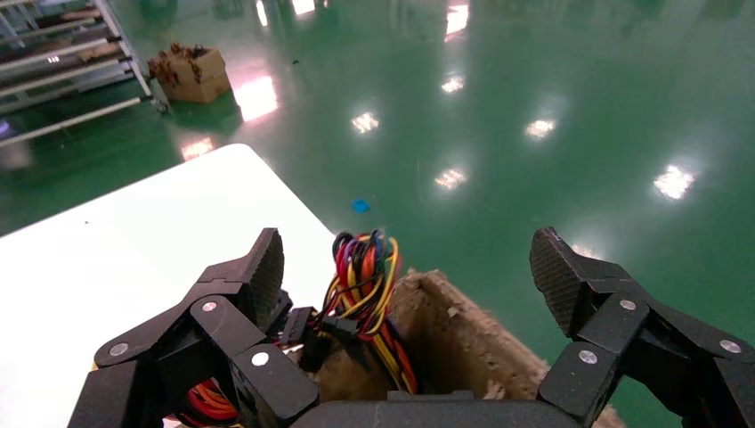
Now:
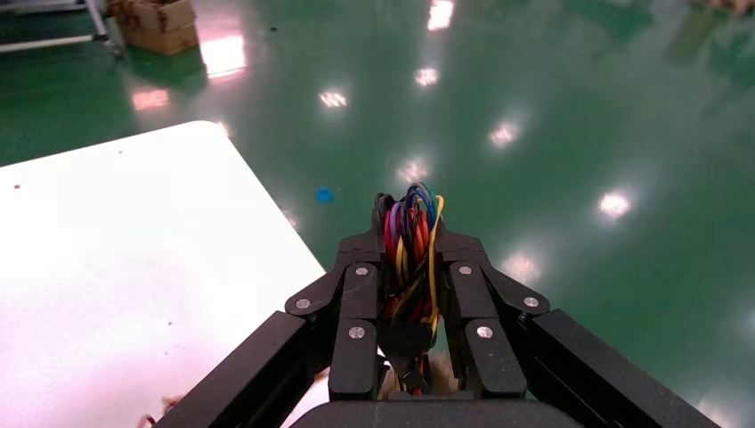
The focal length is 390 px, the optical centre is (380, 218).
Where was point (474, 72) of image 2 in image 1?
[499, 69]
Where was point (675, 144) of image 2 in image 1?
[732, 106]
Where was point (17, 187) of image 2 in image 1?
[86, 223]
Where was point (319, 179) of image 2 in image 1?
[356, 195]
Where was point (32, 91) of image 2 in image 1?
[97, 153]
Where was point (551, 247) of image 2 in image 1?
[604, 230]
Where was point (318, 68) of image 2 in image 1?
[344, 91]
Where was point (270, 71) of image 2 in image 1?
[299, 102]
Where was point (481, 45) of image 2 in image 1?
[502, 42]
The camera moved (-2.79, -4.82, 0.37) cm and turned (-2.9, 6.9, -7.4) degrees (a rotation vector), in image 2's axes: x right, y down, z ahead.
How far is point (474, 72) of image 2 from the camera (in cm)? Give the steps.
In image 1: (499, 69)
Lens distortion: small
With the camera's turn undone = (499, 69) rotated by (2.9, -6.9, 7.4) degrees = (470, 65)
Shift in y = 65 - 72 = -7 px, too small to triangulate
Depth by eye ≈ 255.4 cm
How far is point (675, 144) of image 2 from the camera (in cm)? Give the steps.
In image 1: (732, 106)
Lens distortion: small
With the camera's turn undone = (732, 106) rotated by (2.9, -6.9, 7.4) degrees = (670, 136)
Shift in y = 136 - 144 = -8 px, too small to triangulate
Depth by eye ≈ 222.5 cm
